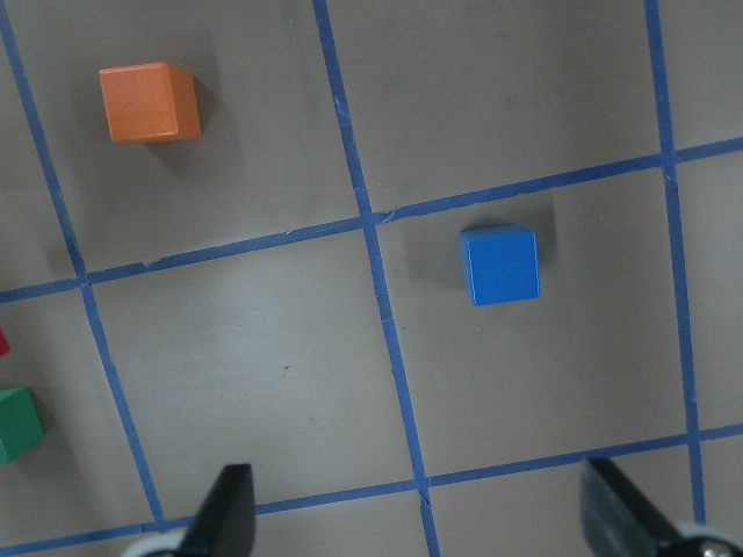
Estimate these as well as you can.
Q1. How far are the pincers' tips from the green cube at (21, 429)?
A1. approximately 17.3 in

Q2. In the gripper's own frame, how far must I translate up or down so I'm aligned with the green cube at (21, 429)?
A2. down: 4.1 in

